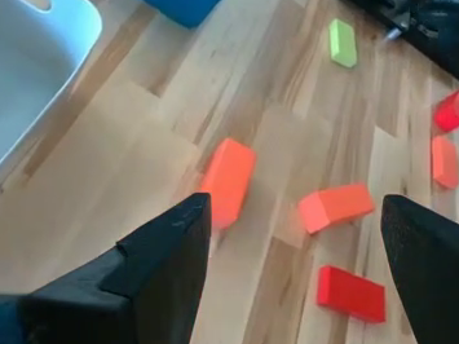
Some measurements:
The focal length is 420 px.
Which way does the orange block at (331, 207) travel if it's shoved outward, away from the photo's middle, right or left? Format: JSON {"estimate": "right"}
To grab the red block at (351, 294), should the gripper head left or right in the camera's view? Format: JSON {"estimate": "right"}
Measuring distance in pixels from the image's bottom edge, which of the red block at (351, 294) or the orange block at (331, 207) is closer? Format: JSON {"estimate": "the red block"}
